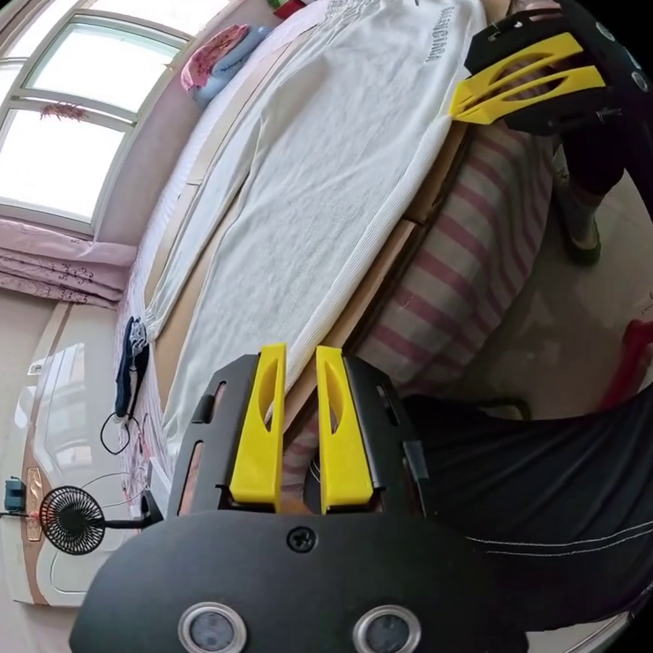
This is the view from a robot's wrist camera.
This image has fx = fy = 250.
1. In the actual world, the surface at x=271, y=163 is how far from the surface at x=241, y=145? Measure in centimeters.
The direct distance between the surface at x=271, y=163 and the surface at x=241, y=145 works out to 23.4 cm.
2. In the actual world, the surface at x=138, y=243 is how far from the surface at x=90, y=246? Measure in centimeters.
The direct distance between the surface at x=138, y=243 and the surface at x=90, y=246 works out to 44.0 cm.
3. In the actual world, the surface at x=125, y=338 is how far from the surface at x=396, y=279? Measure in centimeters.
The direct distance between the surface at x=125, y=338 and the surface at x=396, y=279 works out to 101.5 cm.
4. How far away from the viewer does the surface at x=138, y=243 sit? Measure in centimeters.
From where the picture was taken, the surface at x=138, y=243 is about 170.7 cm away.
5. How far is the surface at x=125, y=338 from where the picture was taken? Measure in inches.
The surface at x=125, y=338 lies at roughly 30.5 in from the camera.
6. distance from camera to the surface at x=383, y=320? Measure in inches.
The depth of the surface at x=383, y=320 is 9.2 in.
